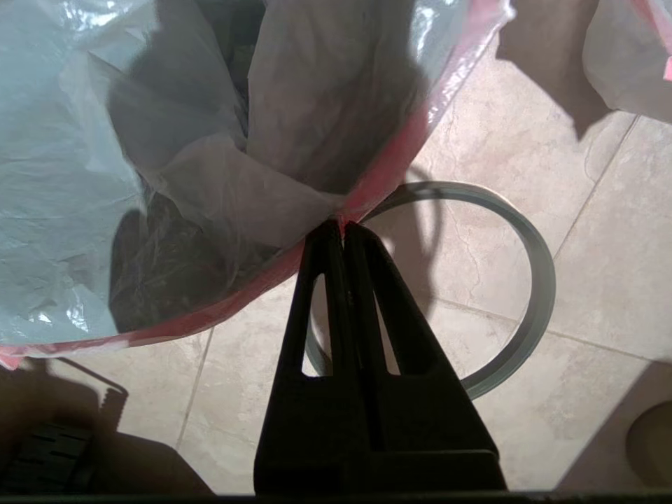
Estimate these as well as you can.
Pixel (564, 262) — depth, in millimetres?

Approx. 466 millimetres.

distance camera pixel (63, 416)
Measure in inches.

Approx. 18.4 inches.

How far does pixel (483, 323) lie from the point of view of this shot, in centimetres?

Approx. 48.2 centimetres.

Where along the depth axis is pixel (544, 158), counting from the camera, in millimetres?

Approx. 419 millimetres.

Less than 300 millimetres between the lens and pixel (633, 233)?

No.

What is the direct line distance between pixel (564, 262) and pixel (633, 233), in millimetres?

Approx. 72 millimetres.

